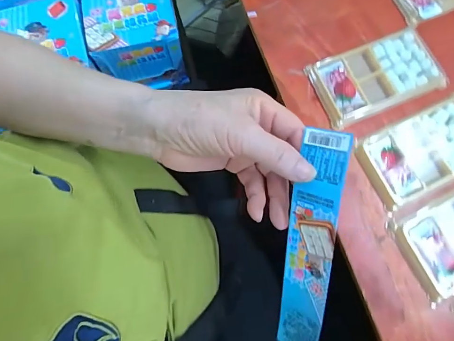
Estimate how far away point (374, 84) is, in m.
0.353
